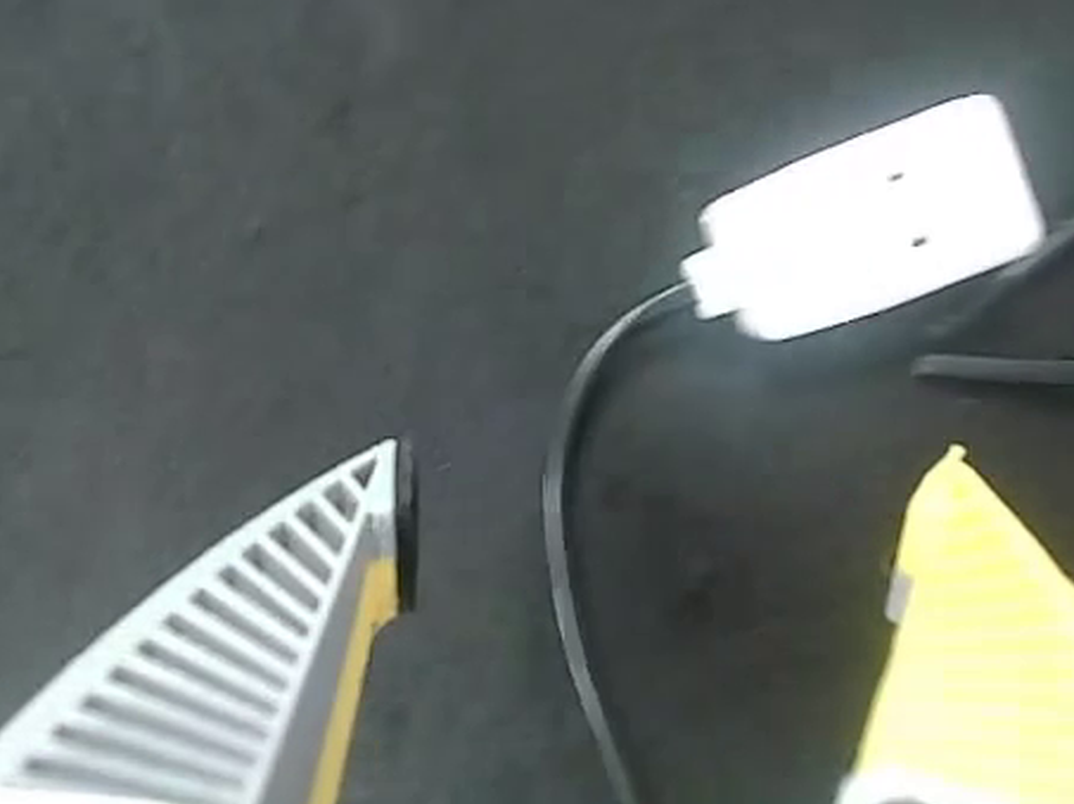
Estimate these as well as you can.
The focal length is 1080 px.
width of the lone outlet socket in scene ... 0.029 m
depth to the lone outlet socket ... 0.183 m
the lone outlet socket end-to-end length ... 0.059 m
